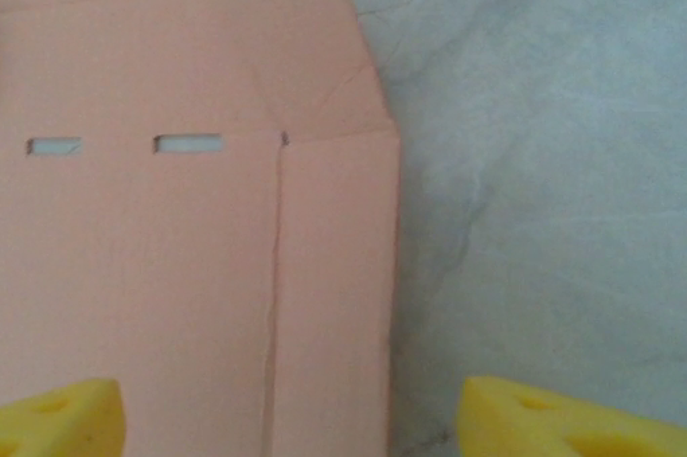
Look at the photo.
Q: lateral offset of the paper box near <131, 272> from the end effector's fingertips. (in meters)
0.044 m to the left

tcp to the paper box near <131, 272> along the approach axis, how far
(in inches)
2.2 in

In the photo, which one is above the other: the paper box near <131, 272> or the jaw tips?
the paper box near <131, 272>

